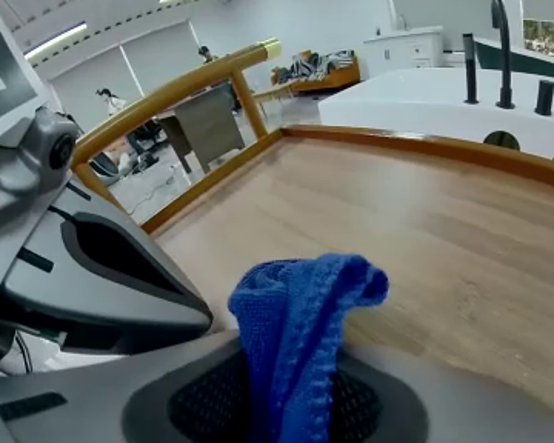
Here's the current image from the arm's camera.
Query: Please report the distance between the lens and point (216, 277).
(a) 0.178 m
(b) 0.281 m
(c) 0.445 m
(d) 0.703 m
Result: a
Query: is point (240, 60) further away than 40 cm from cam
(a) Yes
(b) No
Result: b
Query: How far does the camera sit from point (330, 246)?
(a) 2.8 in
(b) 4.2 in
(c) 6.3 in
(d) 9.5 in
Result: c
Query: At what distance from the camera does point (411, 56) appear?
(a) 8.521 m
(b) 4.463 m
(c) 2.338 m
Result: c
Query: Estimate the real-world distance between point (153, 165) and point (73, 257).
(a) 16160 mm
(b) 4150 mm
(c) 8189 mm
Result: b
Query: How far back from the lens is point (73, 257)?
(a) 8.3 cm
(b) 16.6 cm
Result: a
